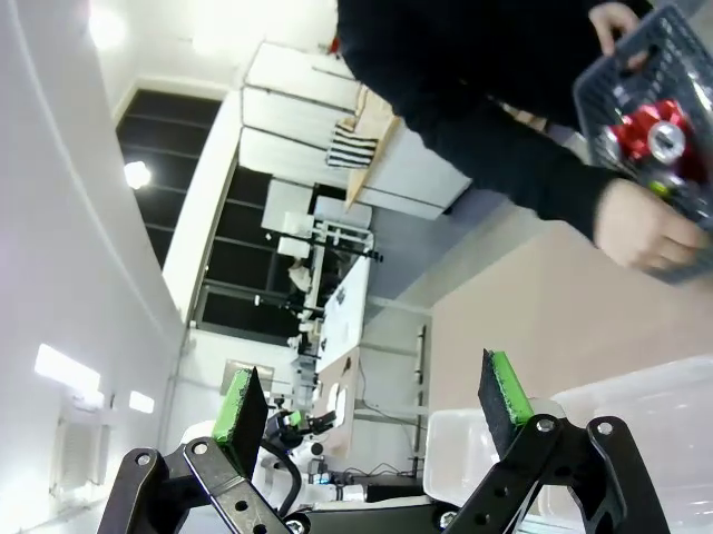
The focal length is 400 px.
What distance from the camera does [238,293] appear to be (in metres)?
5.162

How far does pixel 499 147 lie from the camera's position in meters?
0.522

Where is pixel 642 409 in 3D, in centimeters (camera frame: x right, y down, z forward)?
(42.4, 20.1, 47.6)

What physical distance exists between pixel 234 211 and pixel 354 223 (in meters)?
1.614

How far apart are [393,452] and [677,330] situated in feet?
9.671

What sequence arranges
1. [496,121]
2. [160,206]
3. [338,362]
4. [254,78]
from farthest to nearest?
[160,206]
[254,78]
[338,362]
[496,121]

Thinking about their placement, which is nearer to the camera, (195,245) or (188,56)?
(188,56)

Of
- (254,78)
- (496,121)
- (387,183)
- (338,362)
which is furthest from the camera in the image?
(254,78)

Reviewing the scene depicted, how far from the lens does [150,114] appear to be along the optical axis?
15.422ft

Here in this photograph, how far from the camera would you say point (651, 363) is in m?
0.483

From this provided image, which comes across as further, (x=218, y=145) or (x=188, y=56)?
(x=218, y=145)

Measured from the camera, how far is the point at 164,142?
4.746 meters

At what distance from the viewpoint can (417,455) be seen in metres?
3.010

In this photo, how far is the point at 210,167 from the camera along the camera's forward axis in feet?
16.001

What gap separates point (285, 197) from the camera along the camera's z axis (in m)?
5.103

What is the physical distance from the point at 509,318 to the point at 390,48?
62.6 cm

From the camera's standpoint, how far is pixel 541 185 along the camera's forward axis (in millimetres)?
470

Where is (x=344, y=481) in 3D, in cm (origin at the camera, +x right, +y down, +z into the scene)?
(-6.7, 110.7, 199.0)

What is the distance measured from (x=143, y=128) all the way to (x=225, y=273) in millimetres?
2297

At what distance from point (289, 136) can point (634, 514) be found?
4742mm

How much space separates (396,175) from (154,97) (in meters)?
3.958

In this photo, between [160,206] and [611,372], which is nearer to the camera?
[611,372]

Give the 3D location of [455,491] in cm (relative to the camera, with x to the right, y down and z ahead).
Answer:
(24.9, 55.1, 91.5)
